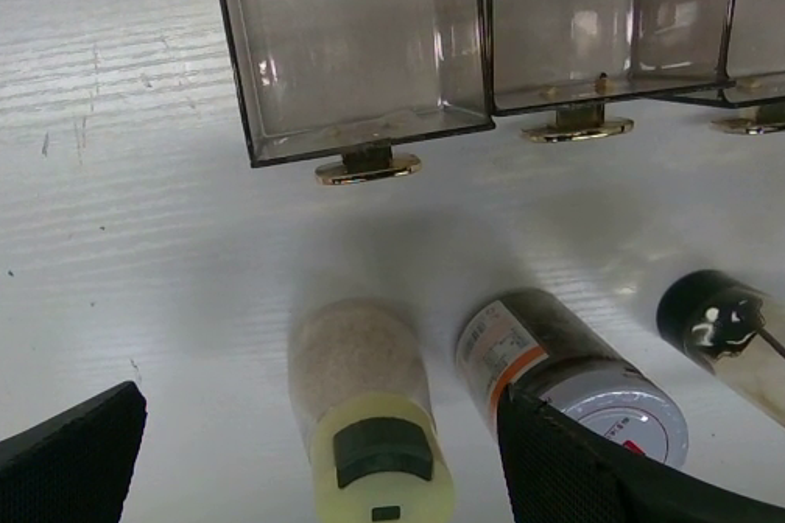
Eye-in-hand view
Q: Where is the slim dark bottle at pixel <768, 347> left-right relative to the gripper fingers, and how far?
A: Approximately 17.6 cm to the right.
Q: Find the left/right offset of the jar at pixel <383, 494> relative to the tips of the gripper.
A: 2.0 cm to the right, approximately.
Q: Along the direction of approach, how far does the slim dark bottle at pixel <768, 347> lie ahead of the tips?
A: Looks like 6.4 cm.
Q: Give the depth of the jar at pixel <383, 494> relative to the camera.
A: Looks like 19.8 cm.
